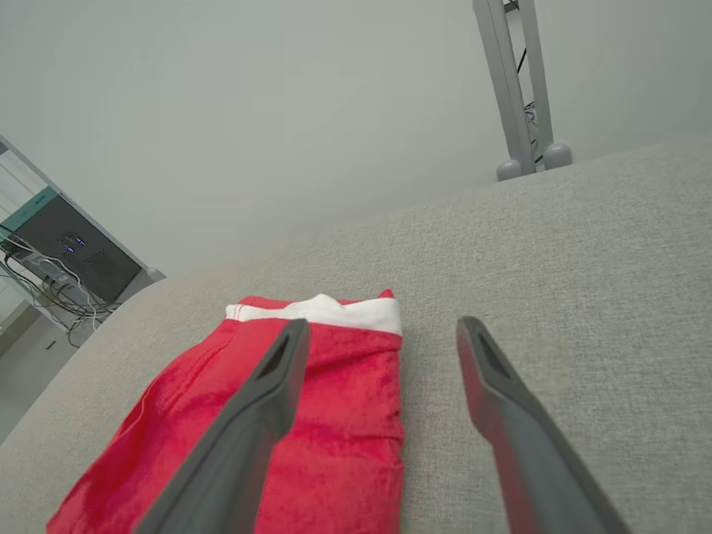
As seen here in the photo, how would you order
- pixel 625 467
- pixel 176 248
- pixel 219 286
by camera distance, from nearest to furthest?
1. pixel 625 467
2. pixel 219 286
3. pixel 176 248

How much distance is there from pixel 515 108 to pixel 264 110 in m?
0.407

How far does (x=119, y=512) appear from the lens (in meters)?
0.175

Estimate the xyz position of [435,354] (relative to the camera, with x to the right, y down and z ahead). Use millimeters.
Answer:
(46, 50, 208)

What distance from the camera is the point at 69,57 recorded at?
0.651 m

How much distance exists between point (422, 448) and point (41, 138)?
1.024 metres

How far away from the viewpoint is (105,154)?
2.623 feet

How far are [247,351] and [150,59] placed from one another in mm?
641

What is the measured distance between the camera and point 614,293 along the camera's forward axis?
0.183 metres

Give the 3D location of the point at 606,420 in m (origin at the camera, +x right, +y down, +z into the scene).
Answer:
(0.103, 0.063, 0.143)

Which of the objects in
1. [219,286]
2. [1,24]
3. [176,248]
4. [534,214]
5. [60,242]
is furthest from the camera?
[60,242]

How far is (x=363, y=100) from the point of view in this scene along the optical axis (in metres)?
0.571

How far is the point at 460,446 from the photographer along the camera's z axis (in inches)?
6.47

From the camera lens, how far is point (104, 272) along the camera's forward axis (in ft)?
4.579

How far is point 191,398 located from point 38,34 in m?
0.794

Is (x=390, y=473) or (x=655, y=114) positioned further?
(x=655, y=114)

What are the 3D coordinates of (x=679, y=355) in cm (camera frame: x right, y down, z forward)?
(13.9, 3.8, 14.6)

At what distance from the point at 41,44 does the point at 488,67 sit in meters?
0.760

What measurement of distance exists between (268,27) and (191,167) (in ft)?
1.118

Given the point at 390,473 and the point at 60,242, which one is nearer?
the point at 390,473

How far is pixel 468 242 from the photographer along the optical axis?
274 mm

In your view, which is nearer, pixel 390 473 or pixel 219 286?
pixel 390 473

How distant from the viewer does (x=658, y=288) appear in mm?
173
